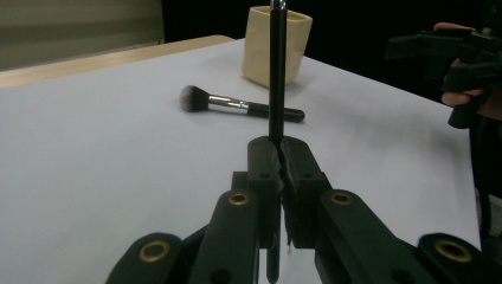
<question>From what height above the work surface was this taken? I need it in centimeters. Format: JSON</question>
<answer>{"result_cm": 17.6}</answer>
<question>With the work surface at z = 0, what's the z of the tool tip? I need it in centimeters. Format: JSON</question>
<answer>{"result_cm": 10.4}</answer>
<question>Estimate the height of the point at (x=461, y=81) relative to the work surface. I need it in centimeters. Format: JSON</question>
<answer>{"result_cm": 11.6}</answer>
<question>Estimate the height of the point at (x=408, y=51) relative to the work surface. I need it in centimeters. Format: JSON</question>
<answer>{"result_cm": 11.0}</answer>
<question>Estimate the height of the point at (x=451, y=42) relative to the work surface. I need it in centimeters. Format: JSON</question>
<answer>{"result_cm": 13.2}</answer>
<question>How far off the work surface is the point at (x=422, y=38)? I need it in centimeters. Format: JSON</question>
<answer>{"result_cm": 12.8}</answer>
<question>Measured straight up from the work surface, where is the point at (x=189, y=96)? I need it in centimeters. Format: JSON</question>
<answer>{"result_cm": 2.0}</answer>
